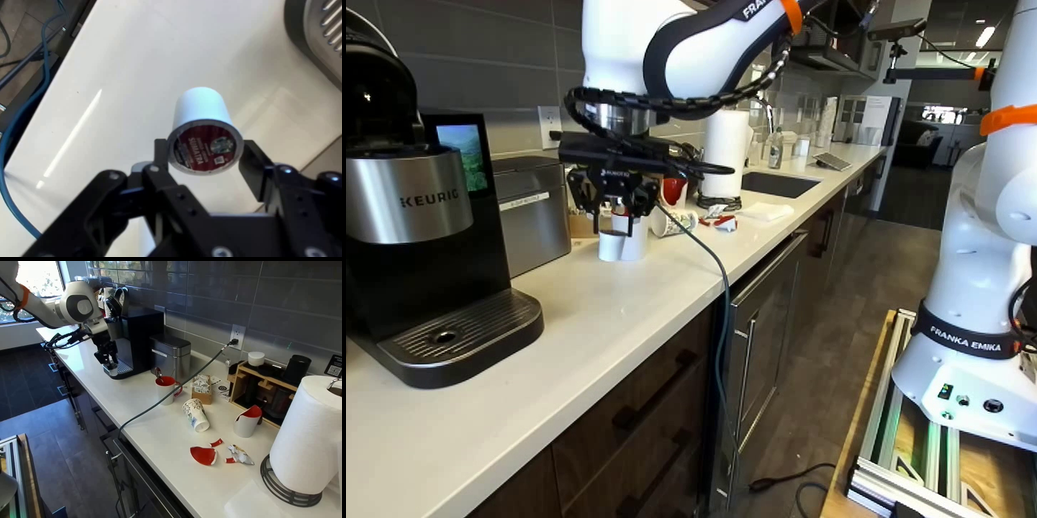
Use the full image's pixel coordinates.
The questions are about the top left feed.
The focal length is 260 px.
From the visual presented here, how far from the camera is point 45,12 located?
106.1 centimetres

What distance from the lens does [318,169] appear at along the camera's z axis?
37.7 cm

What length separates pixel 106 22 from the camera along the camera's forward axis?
0.841 feet

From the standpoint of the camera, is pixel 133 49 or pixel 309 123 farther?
pixel 309 123

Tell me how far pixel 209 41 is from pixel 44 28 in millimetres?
945

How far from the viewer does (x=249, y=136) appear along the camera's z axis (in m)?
0.357

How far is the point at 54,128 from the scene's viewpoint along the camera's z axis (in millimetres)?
311

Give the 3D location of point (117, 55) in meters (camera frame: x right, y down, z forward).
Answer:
(-0.057, -0.077, 0.275)

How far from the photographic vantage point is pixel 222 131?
15.7 centimetres

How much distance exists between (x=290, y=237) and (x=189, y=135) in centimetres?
9.0

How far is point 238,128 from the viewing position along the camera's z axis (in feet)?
1.139

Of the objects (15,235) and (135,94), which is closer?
(135,94)

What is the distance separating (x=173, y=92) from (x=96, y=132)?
0.353 feet

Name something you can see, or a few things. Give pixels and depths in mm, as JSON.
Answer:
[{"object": "cup", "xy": [206, 131], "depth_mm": 157}]

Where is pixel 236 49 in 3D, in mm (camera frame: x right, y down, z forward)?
(71, -86, 290)

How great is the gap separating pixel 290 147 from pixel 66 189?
0.321 metres

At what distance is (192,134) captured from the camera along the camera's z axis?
158 millimetres

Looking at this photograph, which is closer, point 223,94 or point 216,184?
point 223,94
